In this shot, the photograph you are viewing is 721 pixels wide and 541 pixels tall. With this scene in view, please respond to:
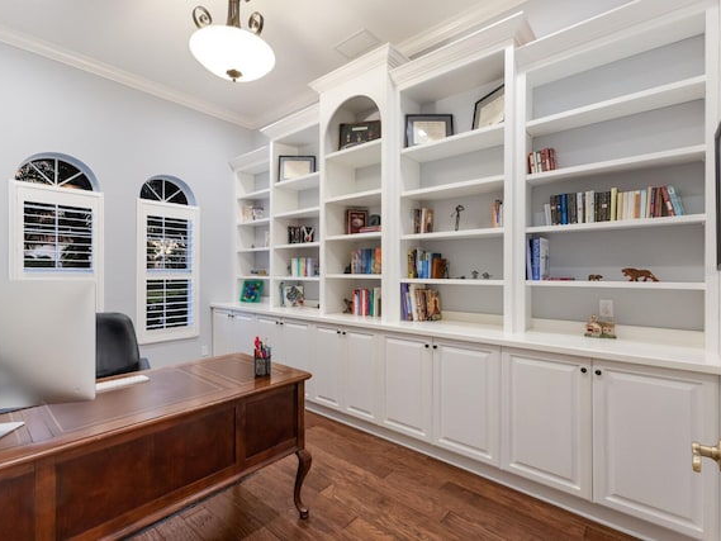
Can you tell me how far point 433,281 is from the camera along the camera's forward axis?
2714 millimetres

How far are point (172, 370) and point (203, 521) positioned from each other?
790mm

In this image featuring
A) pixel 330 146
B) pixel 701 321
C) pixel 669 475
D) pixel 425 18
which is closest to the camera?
pixel 669 475

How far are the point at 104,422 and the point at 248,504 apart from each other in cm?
108

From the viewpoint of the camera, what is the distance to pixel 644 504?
5.69 ft

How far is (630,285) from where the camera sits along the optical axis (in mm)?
1988

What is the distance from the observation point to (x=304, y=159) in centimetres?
393

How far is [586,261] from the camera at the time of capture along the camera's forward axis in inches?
92.0

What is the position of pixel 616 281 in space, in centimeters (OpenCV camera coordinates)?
(148, 7, 210)

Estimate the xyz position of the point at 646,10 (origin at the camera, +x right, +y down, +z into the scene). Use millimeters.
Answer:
(1528, -1391, 1946)

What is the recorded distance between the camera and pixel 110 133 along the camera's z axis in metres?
3.45

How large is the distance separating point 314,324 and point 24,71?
3.36 m

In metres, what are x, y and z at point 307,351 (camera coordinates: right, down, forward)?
(-0.49, 0.74, 3.21)

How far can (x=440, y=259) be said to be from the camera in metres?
2.90

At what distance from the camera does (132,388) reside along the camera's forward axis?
62.8 inches

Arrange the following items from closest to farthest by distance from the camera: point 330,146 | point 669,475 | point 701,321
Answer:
1. point 669,475
2. point 701,321
3. point 330,146

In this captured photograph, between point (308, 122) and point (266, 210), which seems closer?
point (308, 122)

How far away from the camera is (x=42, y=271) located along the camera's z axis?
3.06 meters

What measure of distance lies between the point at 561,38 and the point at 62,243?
168 inches

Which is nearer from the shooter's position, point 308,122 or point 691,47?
point 691,47

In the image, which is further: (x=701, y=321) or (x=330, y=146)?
(x=330, y=146)

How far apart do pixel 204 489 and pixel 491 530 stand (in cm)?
141

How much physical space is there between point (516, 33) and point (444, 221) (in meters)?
1.34
